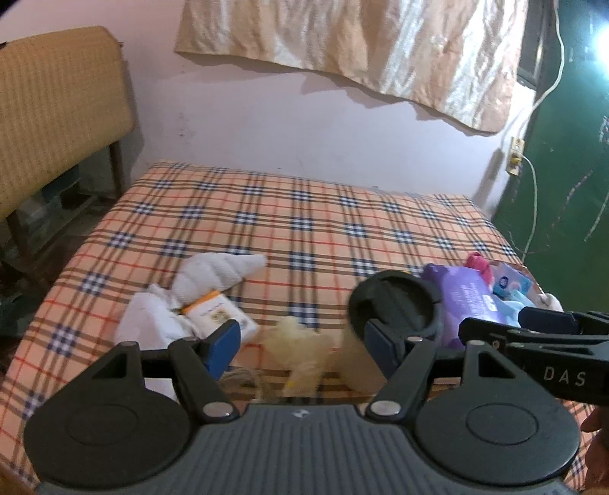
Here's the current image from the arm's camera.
nearest to cam (the surface at 162,40|the surface at 73,212):
The surface at 162,40.
nearest to cam (the surface at 400,78|the surface at 322,18):
The surface at 322,18.
nearest to cam (the surface at 160,237|the surface at 214,264):
The surface at 214,264.
the surface at 303,299 camera depth:
372 mm.
Euclidean distance the surface at 303,299 to the surface at 73,212:
1173 mm.
est. distance the surface at 160,237 to the surface at 322,18:
867 mm.
